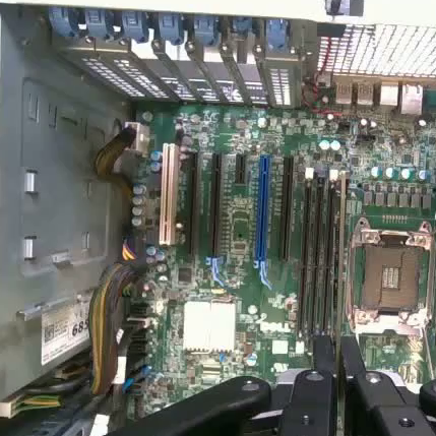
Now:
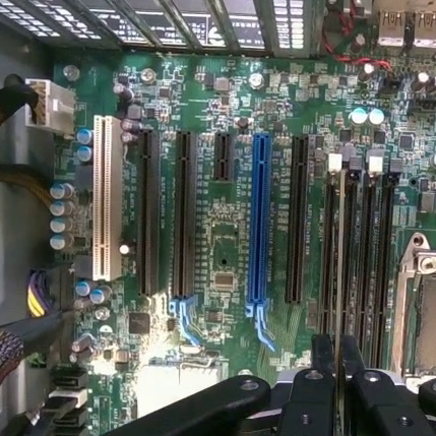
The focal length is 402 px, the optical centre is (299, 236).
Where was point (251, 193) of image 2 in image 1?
[258, 192]
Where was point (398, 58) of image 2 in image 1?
[350, 109]
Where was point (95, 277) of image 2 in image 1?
[160, 243]
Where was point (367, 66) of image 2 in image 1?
[329, 115]
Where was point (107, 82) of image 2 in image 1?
[169, 122]
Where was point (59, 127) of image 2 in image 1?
[141, 150]
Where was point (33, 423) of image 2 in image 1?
[117, 337]
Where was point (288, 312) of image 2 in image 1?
[280, 268]
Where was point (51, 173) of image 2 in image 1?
[132, 178]
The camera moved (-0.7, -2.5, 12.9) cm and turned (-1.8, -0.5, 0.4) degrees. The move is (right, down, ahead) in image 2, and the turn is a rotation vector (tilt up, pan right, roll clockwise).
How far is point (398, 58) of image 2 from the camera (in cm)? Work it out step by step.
In image 1: (350, 109)
Lens distortion: small
With the camera's turn undone = (350, 109) rotated by (1.8, 0.5, -0.4) degrees = (353, 94)
Shift in x = 353 − 398 = -45 px
Pixels from centre = 353 − 299 = 54 px
Depth = (focal length × move right − pixels from centre × move ahead) ÷ shift = (402 × (-0.7) − 54 × 12.9) ÷ (-45) = (-281.4 − 696.6) ÷ (-45) = -978 ÷ (-45) = 21.7 cm
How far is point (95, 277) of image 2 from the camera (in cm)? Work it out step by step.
In image 1: (160, 243)
Lens distortion: small
With the camera's turn undone = (160, 243) rotated by (1.8, 0.5, -0.4) degrees = (164, 231)
Shift in x = 164 − 95 = 69 px
Pixels from centre = 164 − 299 = -135 px
Depth = (focal length × move right − pixels from centre × move ahead) ÷ shift = (402 × (-0.7) − (-135) × 12.9) ÷ 69 = (-281.4 − (-1741.5)) ÷ 69 = 1460.1 ÷ 69 = 21.2 cm
